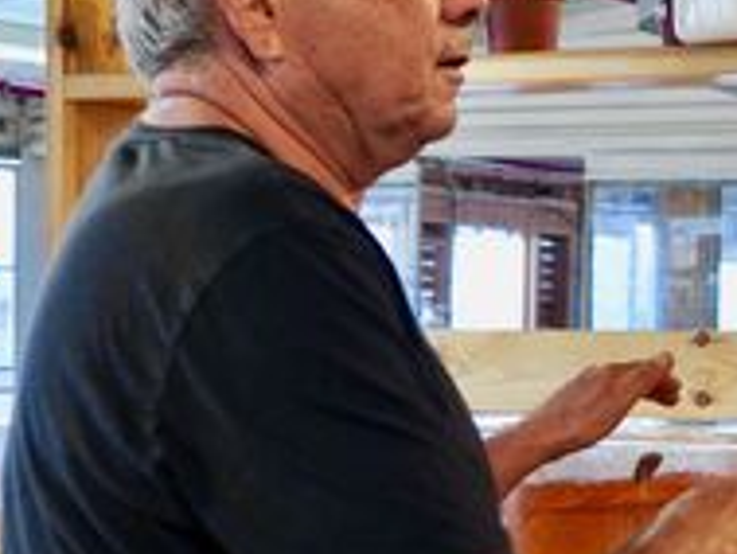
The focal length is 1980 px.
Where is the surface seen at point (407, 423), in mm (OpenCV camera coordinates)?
(22, 81, 1093)

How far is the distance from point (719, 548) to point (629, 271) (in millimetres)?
8387

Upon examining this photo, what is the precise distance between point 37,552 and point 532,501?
0.57 metres

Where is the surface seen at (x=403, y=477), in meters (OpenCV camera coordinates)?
(0.02, 0.11, 1.08)

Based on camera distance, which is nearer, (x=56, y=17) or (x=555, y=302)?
(x=56, y=17)

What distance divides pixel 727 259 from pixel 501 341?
23.6 ft

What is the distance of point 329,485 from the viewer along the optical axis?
107cm

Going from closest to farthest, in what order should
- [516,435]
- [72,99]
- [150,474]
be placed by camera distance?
[150,474] < [516,435] < [72,99]

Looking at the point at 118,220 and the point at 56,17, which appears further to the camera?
the point at 56,17

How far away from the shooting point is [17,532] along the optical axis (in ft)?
4.12

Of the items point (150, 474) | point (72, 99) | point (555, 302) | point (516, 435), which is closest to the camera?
point (150, 474)

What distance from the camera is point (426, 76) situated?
132 cm

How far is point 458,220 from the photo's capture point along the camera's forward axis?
34.6 feet

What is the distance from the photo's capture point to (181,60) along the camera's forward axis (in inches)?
52.1

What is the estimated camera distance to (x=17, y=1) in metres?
8.25

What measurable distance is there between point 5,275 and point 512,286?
108 inches

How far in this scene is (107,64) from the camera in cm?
205

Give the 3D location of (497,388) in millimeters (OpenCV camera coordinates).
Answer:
(130, 112, 1993)

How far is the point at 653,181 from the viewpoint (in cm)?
911

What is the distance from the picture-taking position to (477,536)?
1.08 metres

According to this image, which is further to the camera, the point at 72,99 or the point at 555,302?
the point at 555,302

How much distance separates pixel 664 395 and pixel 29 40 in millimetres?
6956

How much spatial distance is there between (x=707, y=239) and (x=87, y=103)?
7.27 metres
